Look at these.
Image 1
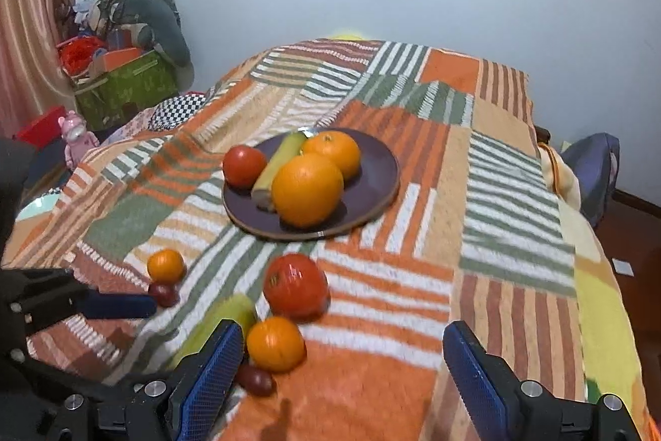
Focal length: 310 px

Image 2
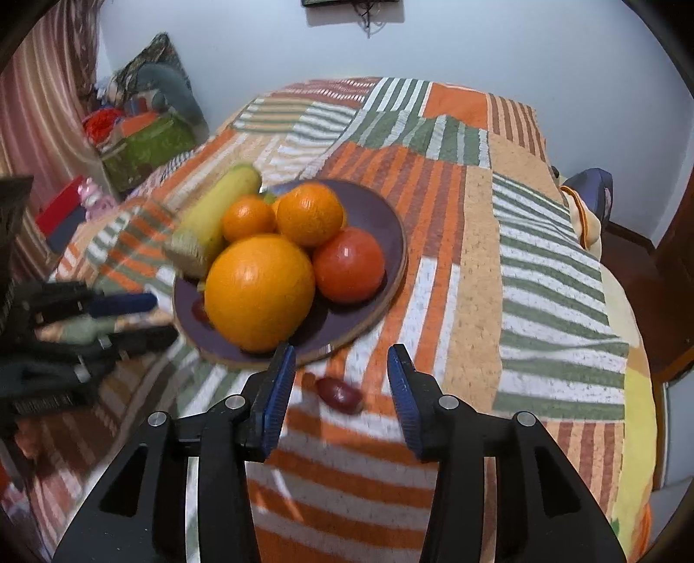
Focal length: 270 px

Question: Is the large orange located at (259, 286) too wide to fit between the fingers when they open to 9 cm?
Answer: No

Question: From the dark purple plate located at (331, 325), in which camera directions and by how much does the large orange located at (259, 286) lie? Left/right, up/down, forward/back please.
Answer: Left: 3.4 cm; up: 2.4 cm; back: 3.8 cm

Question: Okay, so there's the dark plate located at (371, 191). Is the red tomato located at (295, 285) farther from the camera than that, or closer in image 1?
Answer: Closer

